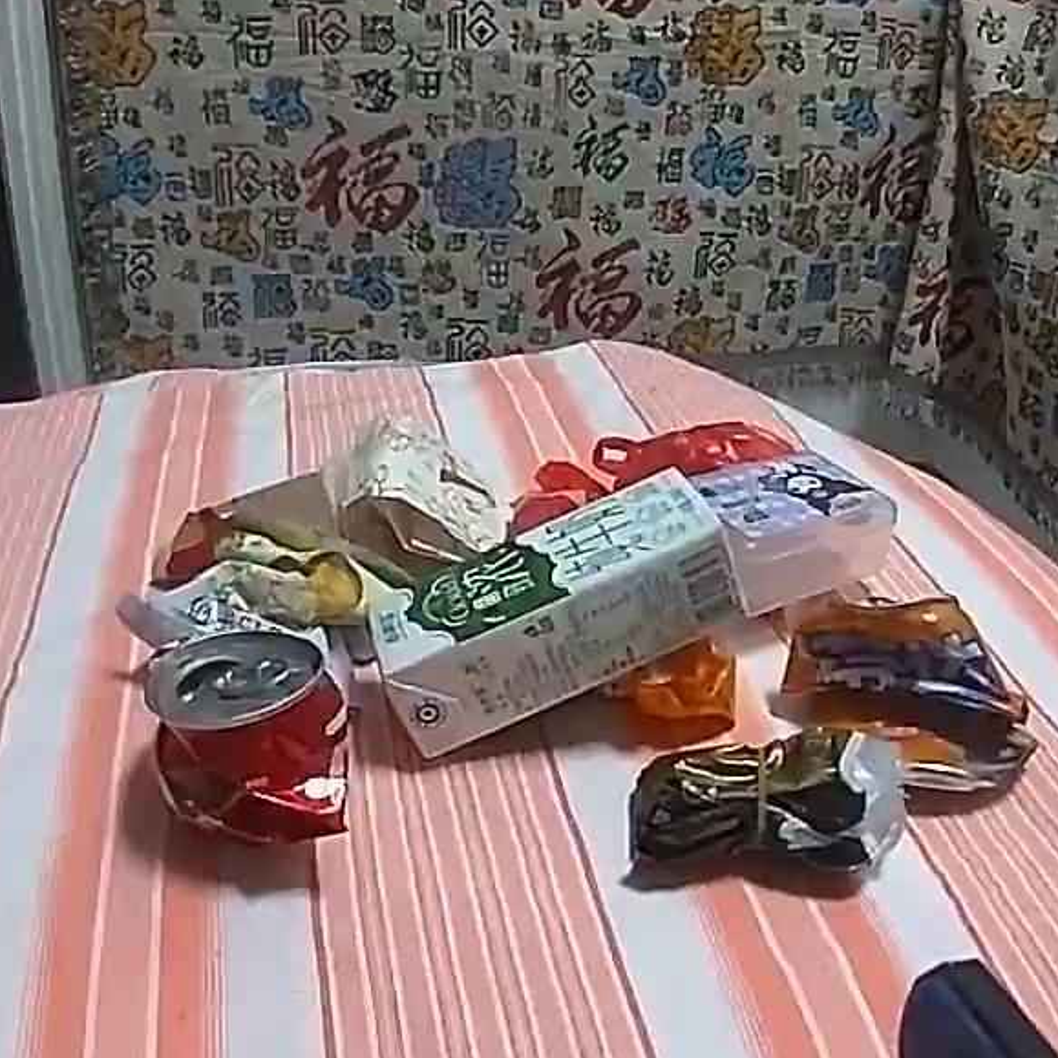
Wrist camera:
Let's figure out how wide the can is.
A. 127mm
B. 58mm
B
How far back from the lens is the snack wrapper at (821, 799)?
A. 1062mm
B. 315mm
C. 578mm
D. 171mm
B
What depth would a depth sensor at the camera report for the flowery cloth at (476, 105)?
A. 495mm
B. 1035mm
C. 237mm
B
The can — depth?
A. 657mm
B. 318mm
C. 1358mm
B
